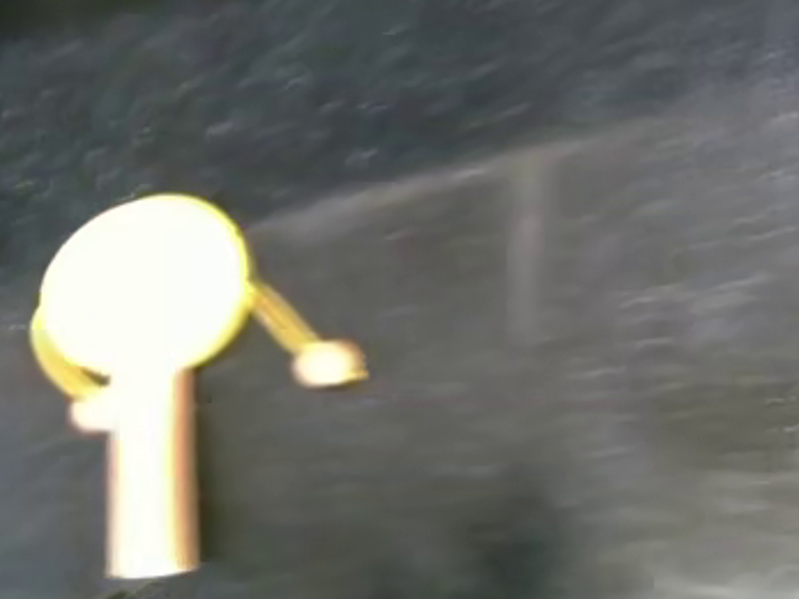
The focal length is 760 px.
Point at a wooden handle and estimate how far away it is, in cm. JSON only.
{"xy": [150, 395], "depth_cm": 18.8}
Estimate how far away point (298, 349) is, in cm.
20.5
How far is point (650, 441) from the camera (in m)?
0.199
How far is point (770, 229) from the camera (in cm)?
21.4
